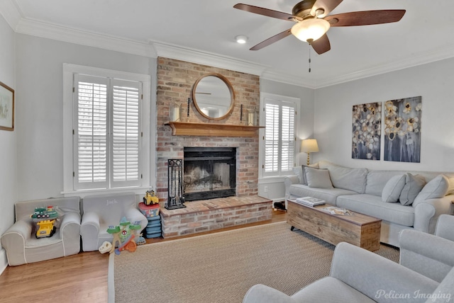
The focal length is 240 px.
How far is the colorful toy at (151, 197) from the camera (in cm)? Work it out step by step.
Opposite edges: (151, 189), (151, 205)
True size ≈ 22.2 cm
Size in pixels = 205 − 189 = 16 px
Depth = focal length × true size / size in pixels = 240 × 22.2 / 16 = 333.0 cm
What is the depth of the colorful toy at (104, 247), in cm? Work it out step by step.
Opposite edges: (99, 247), (112, 247)
True size ≈ 15.7 cm
Size in pixels = 112 − 99 = 13 px
Depth = focal length × true size / size in pixels = 240 × 15.7 / 13 = 289.8 cm
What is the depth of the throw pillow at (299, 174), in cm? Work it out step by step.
Opposite edges: (297, 166), (300, 183)
True size ≈ 35.1 cm
Size in pixels = √((300 − 297)² + (183 − 166)²) = 17 px
Depth = focal length × true size / size in pixels = 240 × 35.1 / 17 = 495.5 cm
